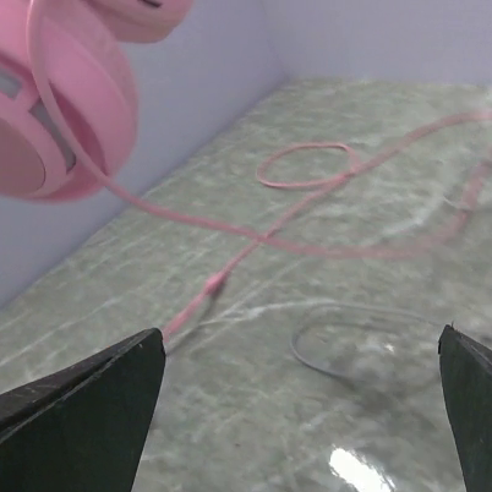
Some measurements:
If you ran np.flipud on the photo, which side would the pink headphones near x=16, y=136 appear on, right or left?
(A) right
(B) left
B
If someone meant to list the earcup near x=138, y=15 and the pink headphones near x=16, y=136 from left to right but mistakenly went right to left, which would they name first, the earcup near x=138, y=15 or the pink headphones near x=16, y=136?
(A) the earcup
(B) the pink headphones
A
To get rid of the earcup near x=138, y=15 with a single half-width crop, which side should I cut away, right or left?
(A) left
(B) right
A
